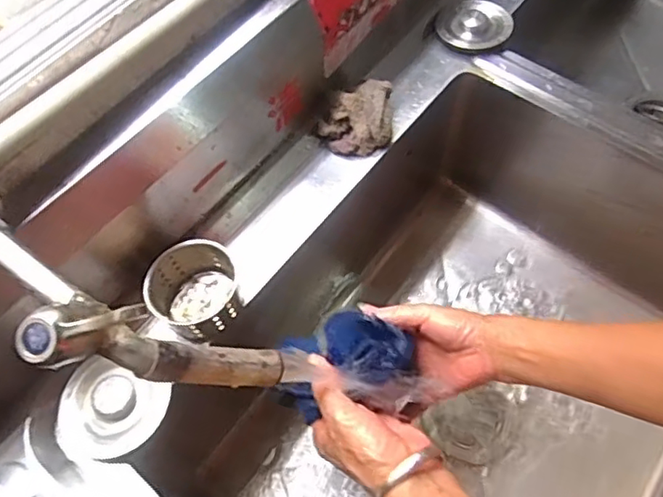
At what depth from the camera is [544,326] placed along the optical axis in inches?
18.58

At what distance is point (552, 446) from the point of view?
651 mm

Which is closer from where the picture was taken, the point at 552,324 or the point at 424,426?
the point at 552,324

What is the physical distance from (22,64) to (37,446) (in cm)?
28.3

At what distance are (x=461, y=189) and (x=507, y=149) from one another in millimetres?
84

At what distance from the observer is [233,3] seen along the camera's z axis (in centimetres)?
48.6

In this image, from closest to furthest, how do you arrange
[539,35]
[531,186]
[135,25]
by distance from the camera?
[135,25]
[531,186]
[539,35]

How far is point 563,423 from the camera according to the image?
2.144 feet

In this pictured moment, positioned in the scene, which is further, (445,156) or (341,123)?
(445,156)

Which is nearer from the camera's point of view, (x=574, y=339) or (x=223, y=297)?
(x=574, y=339)

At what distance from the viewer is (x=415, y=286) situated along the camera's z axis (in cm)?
74.0

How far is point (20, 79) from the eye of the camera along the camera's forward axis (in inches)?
14.91

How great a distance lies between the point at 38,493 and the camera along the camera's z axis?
1.438 feet

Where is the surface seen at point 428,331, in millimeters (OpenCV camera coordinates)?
(87, 72, 512)

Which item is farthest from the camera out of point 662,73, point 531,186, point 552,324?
point 662,73

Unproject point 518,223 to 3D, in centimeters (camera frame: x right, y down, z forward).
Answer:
(25.3, -3.4, 76.7)

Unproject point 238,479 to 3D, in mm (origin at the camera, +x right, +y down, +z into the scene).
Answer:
(-99, 248, 645)

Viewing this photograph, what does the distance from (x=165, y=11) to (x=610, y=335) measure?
40.9 centimetres

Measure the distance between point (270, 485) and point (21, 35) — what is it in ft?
1.65

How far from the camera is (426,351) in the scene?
54.8cm

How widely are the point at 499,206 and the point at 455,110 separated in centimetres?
14.5

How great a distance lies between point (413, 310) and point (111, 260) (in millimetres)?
275

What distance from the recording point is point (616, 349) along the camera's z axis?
415mm
